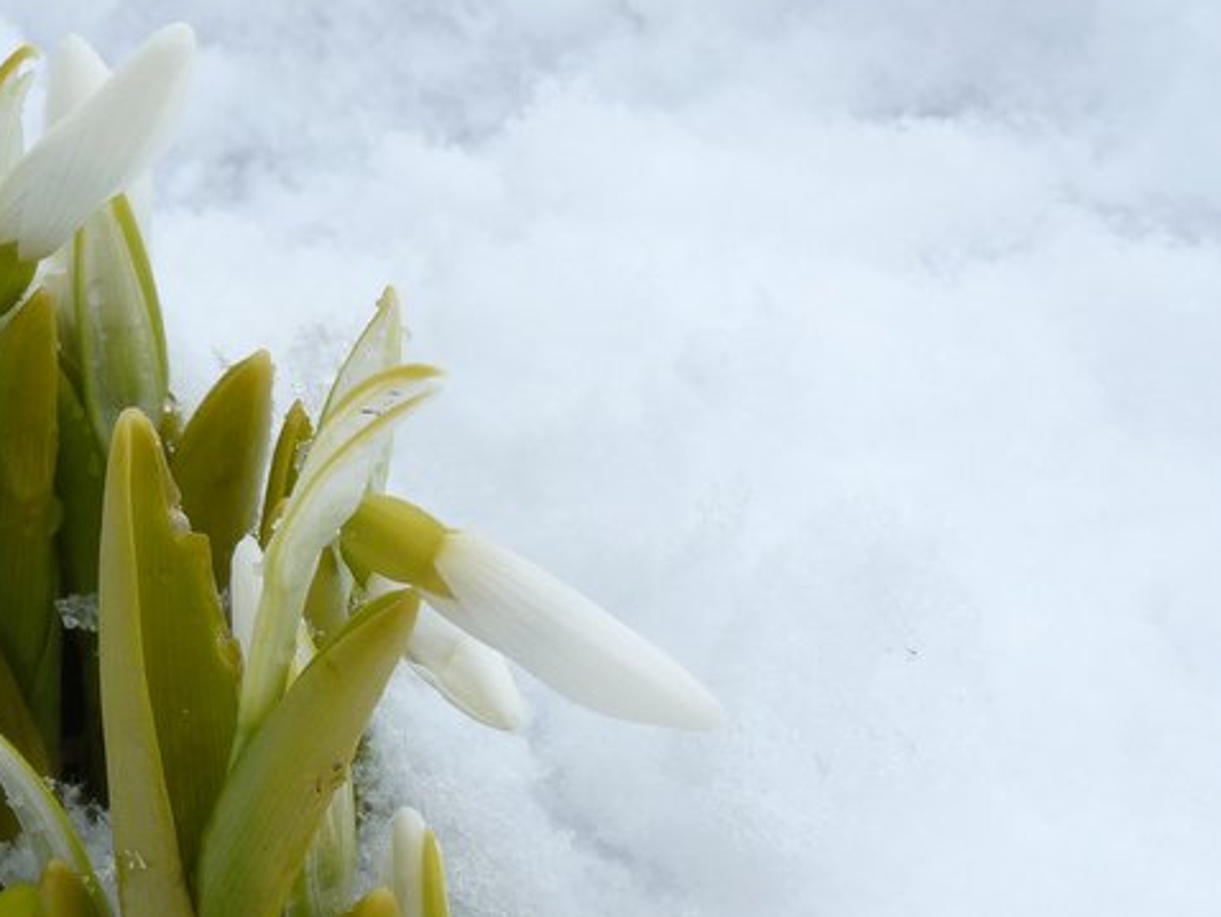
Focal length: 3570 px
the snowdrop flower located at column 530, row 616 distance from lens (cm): 24.5
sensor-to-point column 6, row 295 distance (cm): 27.4
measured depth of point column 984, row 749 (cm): 29.6
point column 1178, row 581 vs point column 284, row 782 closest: point column 284, row 782
